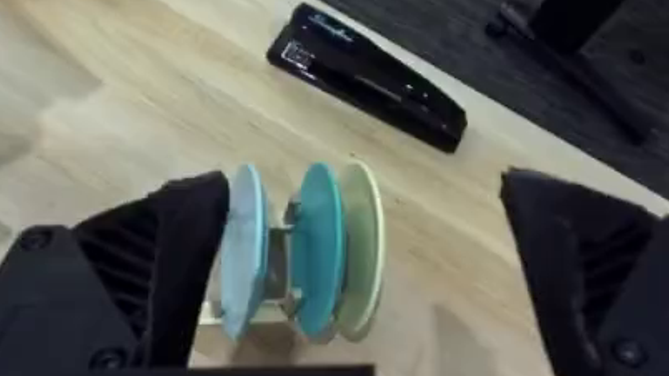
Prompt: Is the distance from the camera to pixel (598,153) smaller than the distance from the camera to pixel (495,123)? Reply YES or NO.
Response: NO

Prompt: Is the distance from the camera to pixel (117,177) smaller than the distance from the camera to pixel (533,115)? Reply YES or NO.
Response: YES

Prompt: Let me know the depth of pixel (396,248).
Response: Approx. 492 mm

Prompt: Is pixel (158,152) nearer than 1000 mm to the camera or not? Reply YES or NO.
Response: YES

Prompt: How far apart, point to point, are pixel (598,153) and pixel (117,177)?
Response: Approx. 1418 mm

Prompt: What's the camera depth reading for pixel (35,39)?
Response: Approx. 504 mm

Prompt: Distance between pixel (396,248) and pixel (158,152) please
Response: Approx. 204 mm

